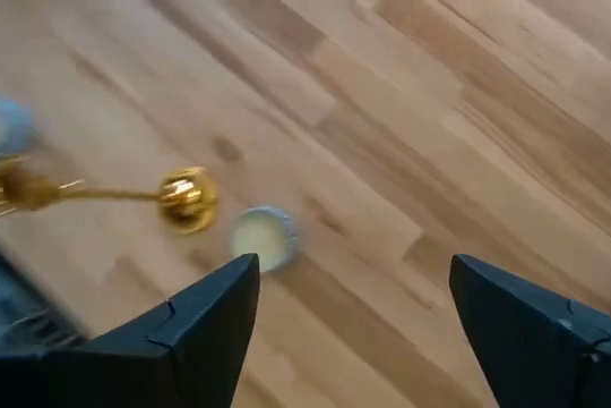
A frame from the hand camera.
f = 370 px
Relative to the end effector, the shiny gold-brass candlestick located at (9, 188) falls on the left.
